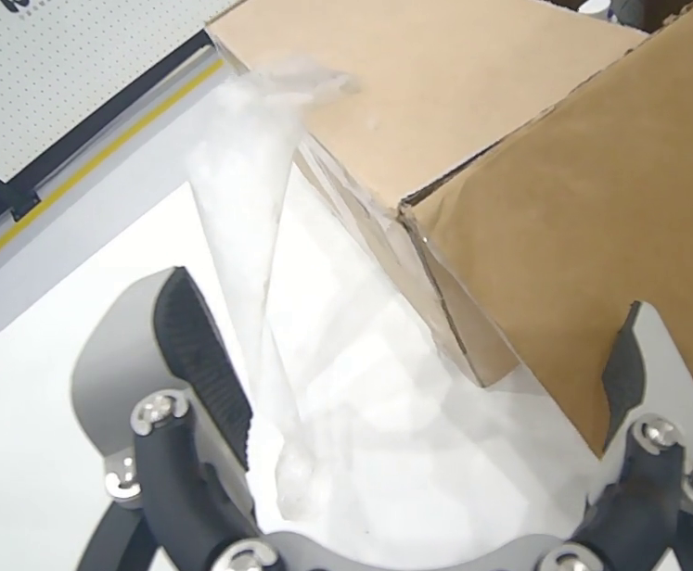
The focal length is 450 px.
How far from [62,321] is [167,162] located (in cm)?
154.8

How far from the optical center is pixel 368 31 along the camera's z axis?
0.682ft

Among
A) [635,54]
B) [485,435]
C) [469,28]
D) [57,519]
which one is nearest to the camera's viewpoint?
[635,54]

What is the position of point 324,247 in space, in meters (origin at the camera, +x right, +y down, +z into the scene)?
(-0.017, -0.031, 0.370)

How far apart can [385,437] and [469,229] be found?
17.5 centimetres

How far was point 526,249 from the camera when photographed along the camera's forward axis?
0.127 m

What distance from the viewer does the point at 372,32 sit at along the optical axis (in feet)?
0.678

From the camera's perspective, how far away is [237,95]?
184 mm

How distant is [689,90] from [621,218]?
0.159 feet

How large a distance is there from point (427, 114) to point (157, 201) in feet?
5.695

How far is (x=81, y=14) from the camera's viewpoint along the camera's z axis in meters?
1.881

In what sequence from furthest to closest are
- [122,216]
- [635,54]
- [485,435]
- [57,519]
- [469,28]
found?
[122,216] → [57,519] → [485,435] → [469,28] → [635,54]

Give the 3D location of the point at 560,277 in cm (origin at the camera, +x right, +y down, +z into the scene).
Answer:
(6.5, -0.2, 12.7)

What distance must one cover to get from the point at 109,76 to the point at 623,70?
2396 mm

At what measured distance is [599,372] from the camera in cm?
12.6

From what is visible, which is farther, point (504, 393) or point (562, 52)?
point (504, 393)

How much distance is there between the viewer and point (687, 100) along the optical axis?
124 millimetres

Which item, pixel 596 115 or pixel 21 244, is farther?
pixel 21 244

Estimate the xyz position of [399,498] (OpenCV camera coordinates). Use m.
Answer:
(0.029, 0.118, 0.242)

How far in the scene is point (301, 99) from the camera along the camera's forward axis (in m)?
0.179

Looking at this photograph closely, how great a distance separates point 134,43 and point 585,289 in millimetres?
2425

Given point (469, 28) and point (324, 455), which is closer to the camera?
point (469, 28)

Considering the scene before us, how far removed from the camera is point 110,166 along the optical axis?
2000mm
